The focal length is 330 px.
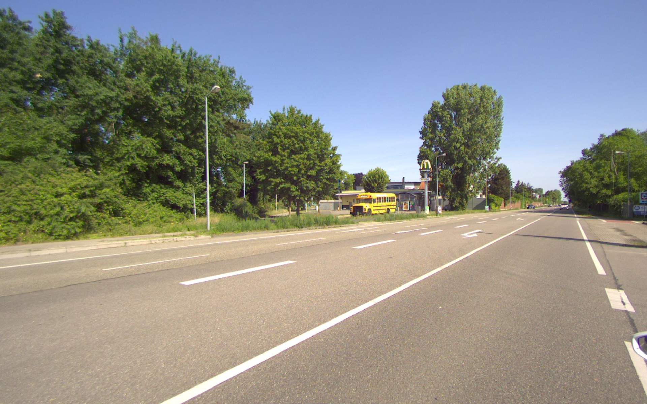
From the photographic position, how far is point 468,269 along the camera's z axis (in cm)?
725

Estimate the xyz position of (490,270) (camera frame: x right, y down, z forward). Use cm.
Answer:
(361, 138, 727)

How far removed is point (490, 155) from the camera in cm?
6836

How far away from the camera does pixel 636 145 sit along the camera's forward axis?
49719 mm

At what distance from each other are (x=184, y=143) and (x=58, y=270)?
2301cm

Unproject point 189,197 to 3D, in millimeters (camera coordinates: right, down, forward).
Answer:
(-11318, -539, 27604)

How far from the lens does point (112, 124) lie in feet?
132

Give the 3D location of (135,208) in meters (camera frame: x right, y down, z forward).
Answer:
(-11.76, 0.23, 20.51)

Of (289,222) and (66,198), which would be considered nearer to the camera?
(66,198)

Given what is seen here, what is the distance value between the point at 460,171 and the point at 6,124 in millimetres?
68997

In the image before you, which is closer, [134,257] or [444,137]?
[134,257]

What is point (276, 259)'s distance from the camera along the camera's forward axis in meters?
7.97

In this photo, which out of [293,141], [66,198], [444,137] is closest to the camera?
[66,198]

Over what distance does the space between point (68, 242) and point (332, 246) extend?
407 inches

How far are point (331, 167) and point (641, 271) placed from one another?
22.1 m

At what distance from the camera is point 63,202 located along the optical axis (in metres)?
15.6

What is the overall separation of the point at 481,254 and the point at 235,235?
1114cm

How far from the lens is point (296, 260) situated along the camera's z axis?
8157mm

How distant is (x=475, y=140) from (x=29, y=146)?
65.4 meters

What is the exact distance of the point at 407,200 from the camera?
73537 mm

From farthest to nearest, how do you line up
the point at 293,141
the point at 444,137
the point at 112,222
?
the point at 444,137 > the point at 293,141 > the point at 112,222

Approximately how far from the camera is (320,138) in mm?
27220

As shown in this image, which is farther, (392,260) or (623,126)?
(623,126)
